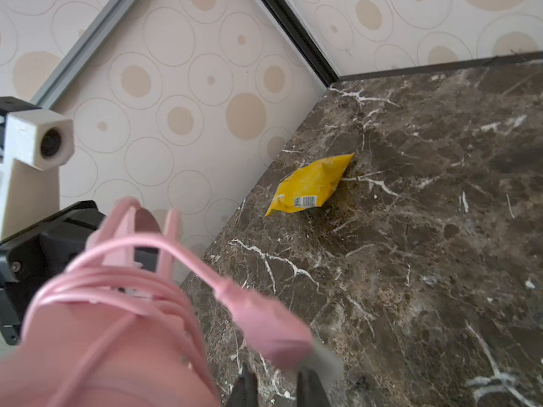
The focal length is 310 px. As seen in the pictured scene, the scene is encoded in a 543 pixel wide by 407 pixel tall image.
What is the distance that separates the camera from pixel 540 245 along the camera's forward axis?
0.255 m

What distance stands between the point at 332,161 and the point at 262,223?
7.83 inches

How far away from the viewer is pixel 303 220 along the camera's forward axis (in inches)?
20.49

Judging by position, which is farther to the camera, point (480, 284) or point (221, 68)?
point (221, 68)

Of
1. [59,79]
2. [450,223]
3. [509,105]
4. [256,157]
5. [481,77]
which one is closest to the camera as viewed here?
[450,223]

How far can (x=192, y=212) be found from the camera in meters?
0.773

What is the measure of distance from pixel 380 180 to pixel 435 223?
116 millimetres

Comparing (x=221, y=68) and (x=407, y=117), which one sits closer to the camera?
(x=407, y=117)

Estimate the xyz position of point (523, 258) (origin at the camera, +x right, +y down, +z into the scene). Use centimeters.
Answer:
(21.8, 4.5, 25.9)

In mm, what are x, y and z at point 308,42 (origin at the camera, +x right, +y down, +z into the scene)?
(91, -362, 747)

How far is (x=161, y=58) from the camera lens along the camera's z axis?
0.666m

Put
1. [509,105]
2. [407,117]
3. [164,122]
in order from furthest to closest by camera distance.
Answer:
1. [164,122]
2. [407,117]
3. [509,105]

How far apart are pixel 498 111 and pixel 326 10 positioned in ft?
1.351

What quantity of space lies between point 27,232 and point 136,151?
508 mm

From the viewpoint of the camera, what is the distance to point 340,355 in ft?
1.086

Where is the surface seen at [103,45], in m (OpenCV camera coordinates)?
(-0.331, -0.291, 0.620)

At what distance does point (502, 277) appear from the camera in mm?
262

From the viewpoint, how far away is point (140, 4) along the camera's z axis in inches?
24.76

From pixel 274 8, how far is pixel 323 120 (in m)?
0.267

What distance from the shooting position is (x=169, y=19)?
2.146 ft

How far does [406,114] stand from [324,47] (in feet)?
1.147

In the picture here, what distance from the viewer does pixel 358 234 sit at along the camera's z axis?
0.411m

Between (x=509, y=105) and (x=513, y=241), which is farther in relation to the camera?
(x=509, y=105)
